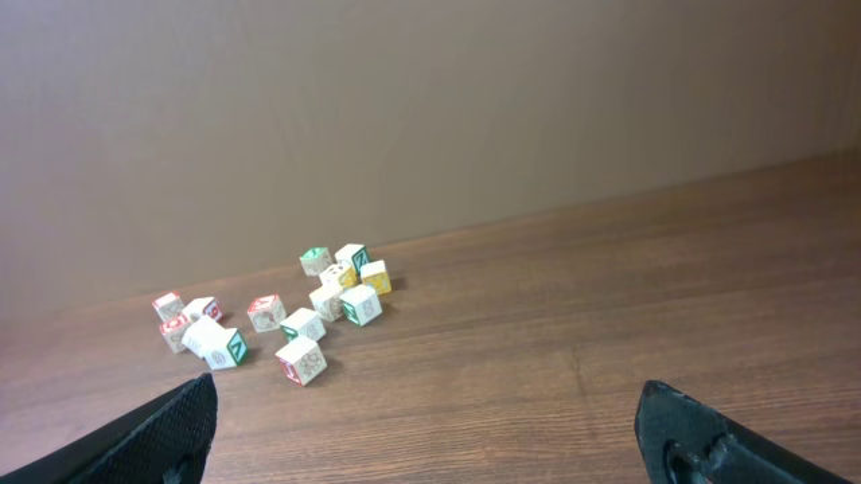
### Robot, how far are your fingertips from the pale wooden figure-eight cube @ (359, 300)?
Estimated at 0.373 m.

### Horizontal alignment with the ringed cube @ (267, 313) requires moving which way, left or right?
Left, I think.

### how far forward along the gripper's pointing direction is the ringed cube @ (267, 313) relative to the finger tips
0.344 m forward.

